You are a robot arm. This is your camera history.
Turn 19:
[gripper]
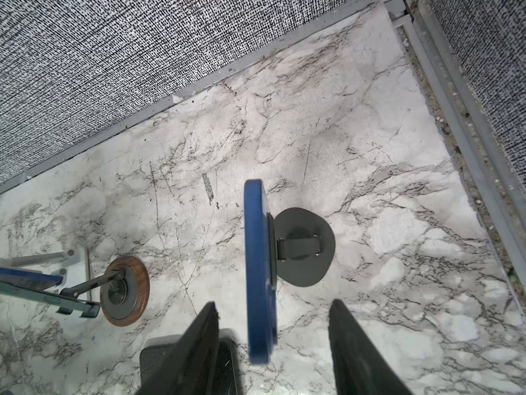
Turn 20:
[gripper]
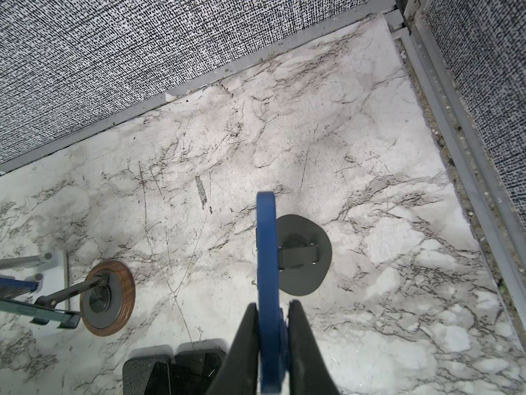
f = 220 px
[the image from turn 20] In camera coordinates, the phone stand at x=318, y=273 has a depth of 0.249m.
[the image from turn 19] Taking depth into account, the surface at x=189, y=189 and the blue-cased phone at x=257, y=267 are 0.273m apart.
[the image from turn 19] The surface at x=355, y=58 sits 0.271m from the camera.
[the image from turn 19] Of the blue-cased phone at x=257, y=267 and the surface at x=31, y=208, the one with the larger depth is the surface at x=31, y=208.
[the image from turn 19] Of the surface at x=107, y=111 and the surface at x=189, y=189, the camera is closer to the surface at x=189, y=189.
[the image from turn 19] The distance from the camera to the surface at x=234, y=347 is 0.271m.
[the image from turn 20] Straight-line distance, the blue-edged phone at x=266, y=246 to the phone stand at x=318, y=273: 0.188m.
